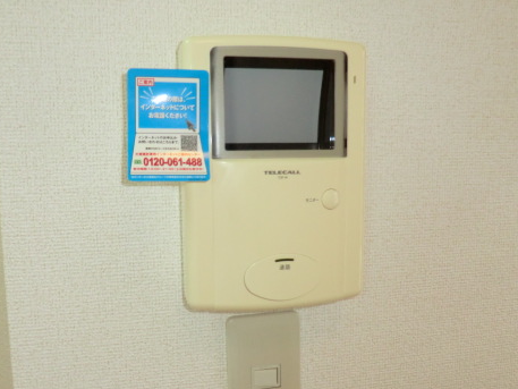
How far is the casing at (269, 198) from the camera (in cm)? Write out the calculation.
Opposite edges: (266, 35), (266, 311)
True size ≈ 24.1 cm
Size in pixels = 311 - 35 = 276 px
Focal length ≈ 500 px
Depth = focal length × true size / size in pixels = 500 × 24.1 / 276 = 43.7 cm
